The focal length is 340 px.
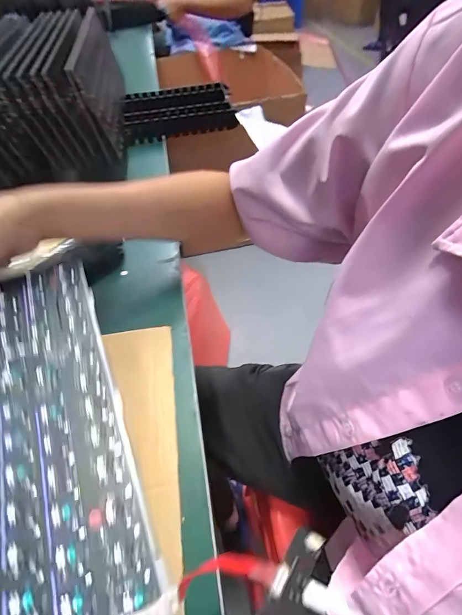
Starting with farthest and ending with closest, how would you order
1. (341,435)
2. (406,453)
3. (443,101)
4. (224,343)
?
(224,343)
(341,435)
(406,453)
(443,101)

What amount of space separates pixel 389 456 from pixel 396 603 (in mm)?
78

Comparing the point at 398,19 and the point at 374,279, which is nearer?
the point at 374,279

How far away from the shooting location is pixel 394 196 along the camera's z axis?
0.196m

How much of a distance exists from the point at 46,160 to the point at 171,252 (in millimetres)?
269

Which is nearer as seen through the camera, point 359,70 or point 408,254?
point 408,254

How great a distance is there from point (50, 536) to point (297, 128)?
12.25 inches

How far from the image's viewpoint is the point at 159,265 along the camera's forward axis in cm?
39.0

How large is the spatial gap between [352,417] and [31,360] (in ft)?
0.741

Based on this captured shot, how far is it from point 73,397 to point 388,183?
23.8cm

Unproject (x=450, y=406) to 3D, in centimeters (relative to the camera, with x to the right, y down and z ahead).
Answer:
(12.3, 5.6, 19.3)

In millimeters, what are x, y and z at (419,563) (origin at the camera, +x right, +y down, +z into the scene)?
(103, 141, 189)

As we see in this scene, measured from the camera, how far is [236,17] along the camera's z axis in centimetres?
121.2

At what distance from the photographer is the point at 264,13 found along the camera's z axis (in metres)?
1.532

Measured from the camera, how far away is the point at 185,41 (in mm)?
1325

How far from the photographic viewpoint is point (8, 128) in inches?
17.71

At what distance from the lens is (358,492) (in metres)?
0.248

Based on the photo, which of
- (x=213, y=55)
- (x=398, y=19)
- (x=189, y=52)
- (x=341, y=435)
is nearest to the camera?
(x=341, y=435)

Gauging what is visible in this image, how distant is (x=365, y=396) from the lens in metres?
0.233

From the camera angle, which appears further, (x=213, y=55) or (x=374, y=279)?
(x=213, y=55)

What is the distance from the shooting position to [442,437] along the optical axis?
19.7 cm

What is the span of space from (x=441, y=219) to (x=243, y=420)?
0.382 meters

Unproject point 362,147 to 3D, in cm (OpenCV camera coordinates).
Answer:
(8.8, -10.7, 23.0)
